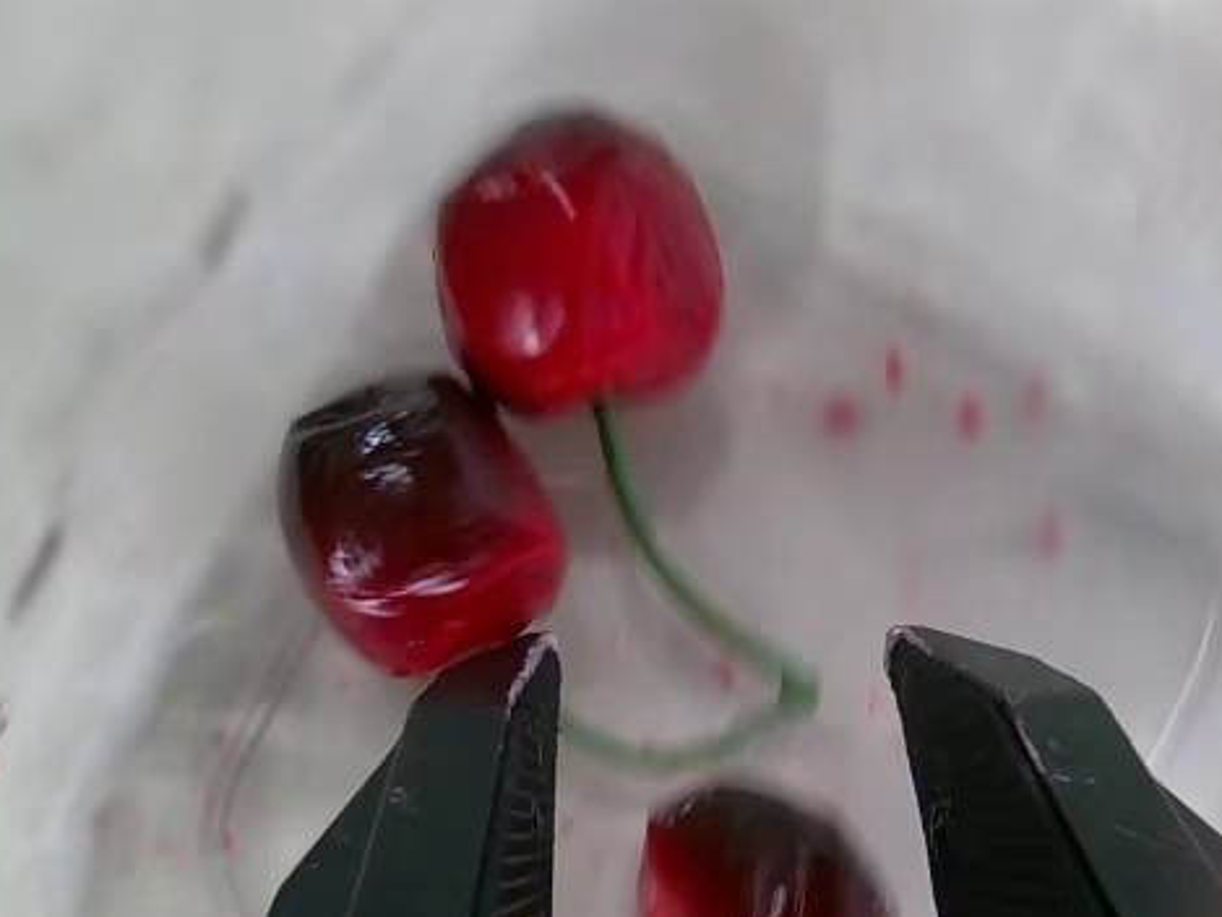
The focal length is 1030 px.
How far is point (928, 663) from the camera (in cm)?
9.0
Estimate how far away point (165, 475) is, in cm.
11.6
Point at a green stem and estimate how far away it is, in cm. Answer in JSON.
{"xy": [795, 681], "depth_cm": 12.2}
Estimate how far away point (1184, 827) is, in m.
0.067
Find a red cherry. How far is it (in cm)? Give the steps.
Position in the image: (418, 519)
Edge pixels: (303, 579), (527, 467)
Size in the image = sqrt((527 - 303)**2 + (579 - 467)**2) = 250 px
True size ~ 2.5 cm
Distance from the camera = focal length * true size / size in the image = 1030 * 2.5 / 250 = 10.3 cm
